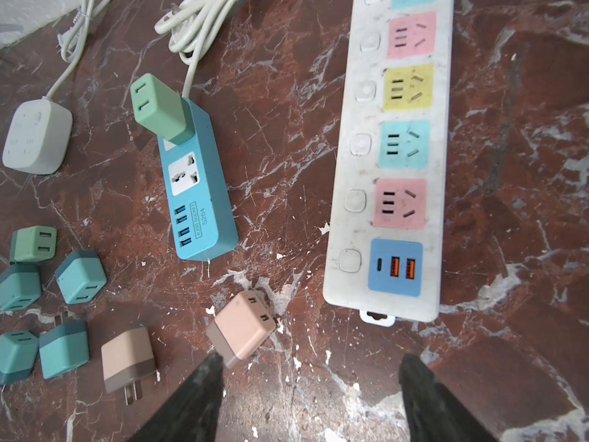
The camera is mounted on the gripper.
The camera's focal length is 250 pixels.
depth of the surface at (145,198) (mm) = 315
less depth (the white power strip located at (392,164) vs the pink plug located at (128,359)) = white power strip
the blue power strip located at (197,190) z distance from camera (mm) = 246
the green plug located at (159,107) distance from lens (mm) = 221
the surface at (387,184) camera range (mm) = 180
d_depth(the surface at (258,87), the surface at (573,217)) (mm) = 119
